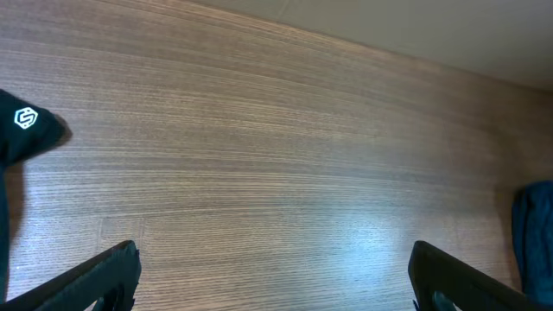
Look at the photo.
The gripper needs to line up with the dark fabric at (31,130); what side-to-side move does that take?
Left: 22.3 cm.
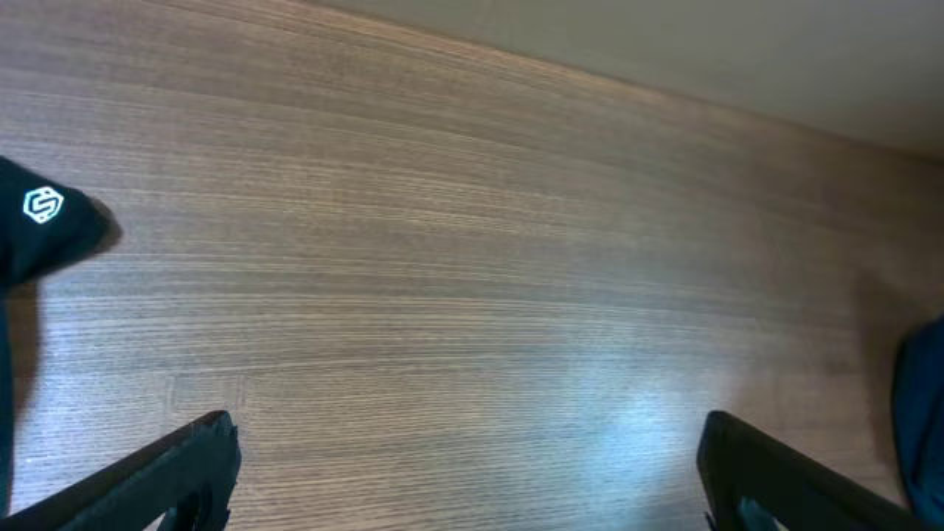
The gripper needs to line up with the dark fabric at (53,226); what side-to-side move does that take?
Left: 22.3 cm.
